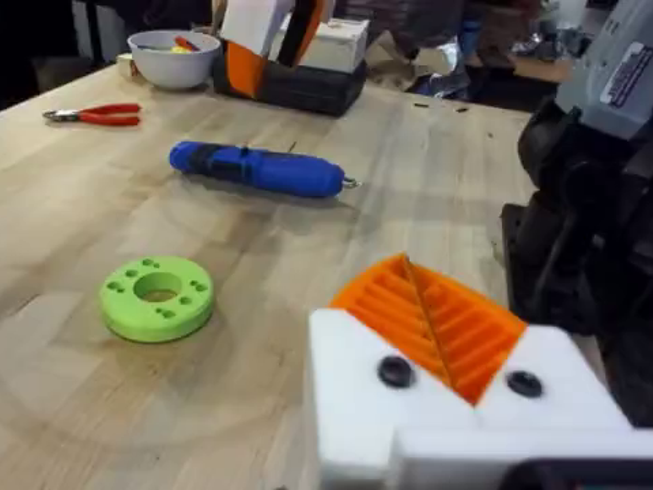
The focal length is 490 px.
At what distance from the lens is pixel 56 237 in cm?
45.8

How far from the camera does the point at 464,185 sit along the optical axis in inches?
25.53

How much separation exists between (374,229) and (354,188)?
0.296 ft

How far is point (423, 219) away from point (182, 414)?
1.141 ft

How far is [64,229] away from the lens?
470 millimetres

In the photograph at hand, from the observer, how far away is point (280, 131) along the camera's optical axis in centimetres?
73.0

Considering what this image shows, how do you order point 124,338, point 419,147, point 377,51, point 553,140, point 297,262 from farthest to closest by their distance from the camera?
point 377,51 > point 419,147 > point 297,262 > point 553,140 > point 124,338

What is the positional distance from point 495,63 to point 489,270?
1.283 meters

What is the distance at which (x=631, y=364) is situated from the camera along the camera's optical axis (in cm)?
152.1

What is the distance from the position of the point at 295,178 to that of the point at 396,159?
19.5 cm

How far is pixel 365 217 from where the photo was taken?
0.556m

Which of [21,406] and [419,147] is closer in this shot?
[21,406]

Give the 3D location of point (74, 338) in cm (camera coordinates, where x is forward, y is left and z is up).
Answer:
(35.8, 19.0, -7.0)

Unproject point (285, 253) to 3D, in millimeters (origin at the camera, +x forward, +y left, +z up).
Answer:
(480, 41, -9)

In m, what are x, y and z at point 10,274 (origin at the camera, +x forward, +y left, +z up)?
(0.407, 0.273, -0.025)

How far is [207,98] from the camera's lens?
81.5 cm

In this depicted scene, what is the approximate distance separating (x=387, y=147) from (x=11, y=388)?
0.555 meters

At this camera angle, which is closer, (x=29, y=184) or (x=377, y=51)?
(x=29, y=184)

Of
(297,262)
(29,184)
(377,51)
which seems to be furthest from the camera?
(377,51)

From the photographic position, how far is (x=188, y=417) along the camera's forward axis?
318mm

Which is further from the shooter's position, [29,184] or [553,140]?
[29,184]

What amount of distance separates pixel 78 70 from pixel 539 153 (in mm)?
2425

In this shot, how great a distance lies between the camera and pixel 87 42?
2584 mm
